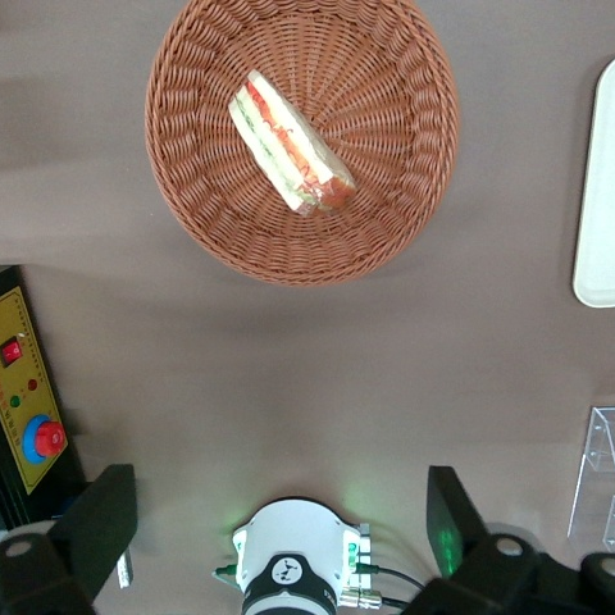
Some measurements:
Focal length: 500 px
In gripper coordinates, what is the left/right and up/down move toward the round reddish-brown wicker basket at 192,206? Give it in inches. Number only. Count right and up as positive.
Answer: (-5, 4)
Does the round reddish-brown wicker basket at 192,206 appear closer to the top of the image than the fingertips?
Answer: yes
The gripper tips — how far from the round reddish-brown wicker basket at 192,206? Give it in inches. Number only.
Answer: 16
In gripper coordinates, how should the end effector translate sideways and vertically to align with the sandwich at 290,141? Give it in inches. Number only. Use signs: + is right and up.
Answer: (-1, 6)
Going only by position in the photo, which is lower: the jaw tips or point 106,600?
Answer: point 106,600
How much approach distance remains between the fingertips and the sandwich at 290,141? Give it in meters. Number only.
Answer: 0.29
